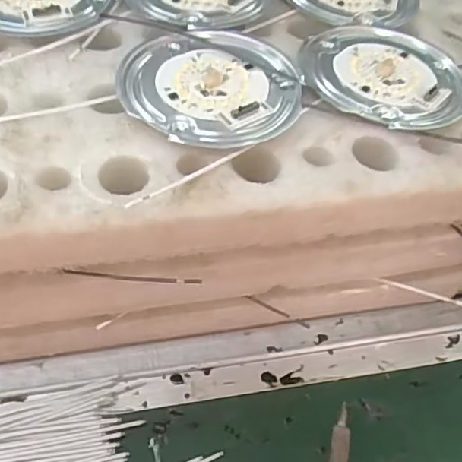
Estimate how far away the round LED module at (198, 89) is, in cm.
31.6
